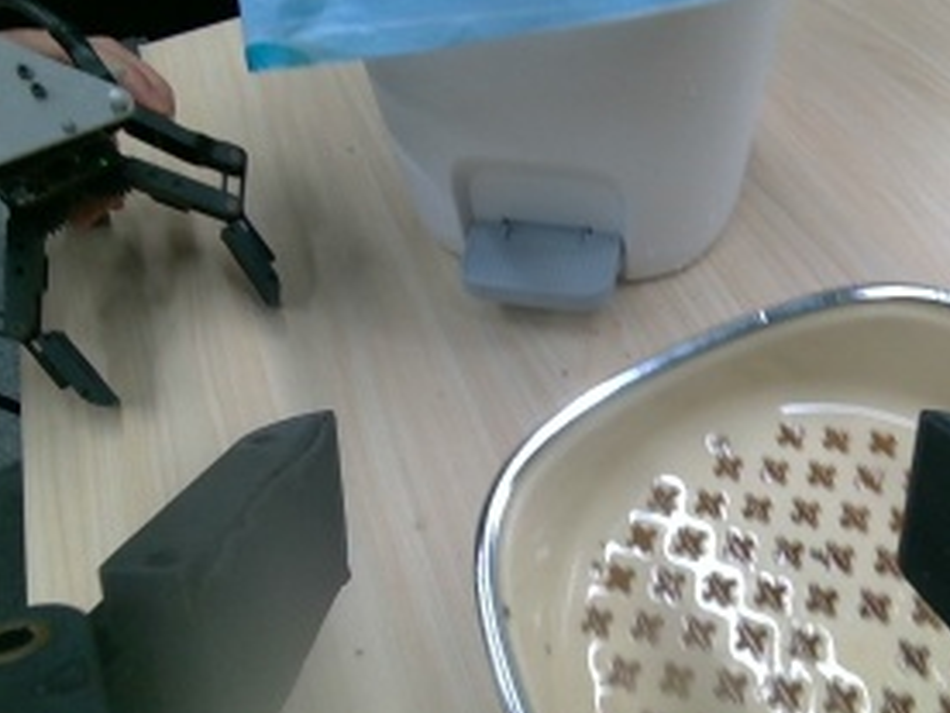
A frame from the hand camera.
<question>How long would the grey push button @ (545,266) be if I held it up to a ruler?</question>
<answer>Approx. 2.6 in</answer>
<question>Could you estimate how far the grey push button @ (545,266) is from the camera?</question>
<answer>Approx. 12.7 in</answer>
